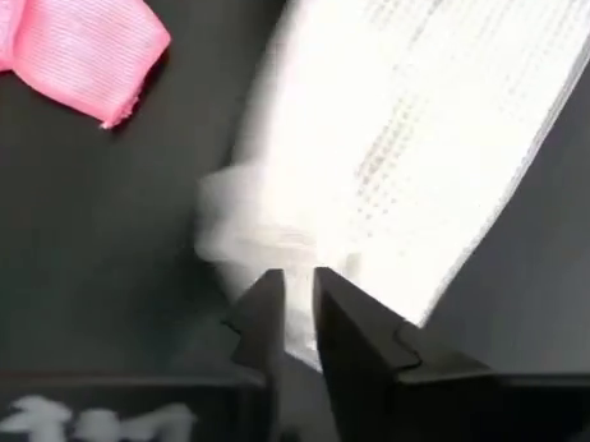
So how far away from us is the pink towel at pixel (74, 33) in this picture?
(a) 20 cm
(b) 14 cm
a
From the wrist camera view, is the cloth at pixel (413, 90) on the gripper's left side?
(a) Yes
(b) No
b
Looking at the image, is the pink towel situated on the gripper's left or right?
(a) right
(b) left
b
If the gripper moves 30 cm in the direction it points, is it still short of the cloth at pixel (413, 90), or not?
(a) Yes
(b) No
b
Homework: given the wrist camera view, must the robot's hand move up or down to point directly at the cloth at pixel (413, 90)?
(a) down
(b) up
b
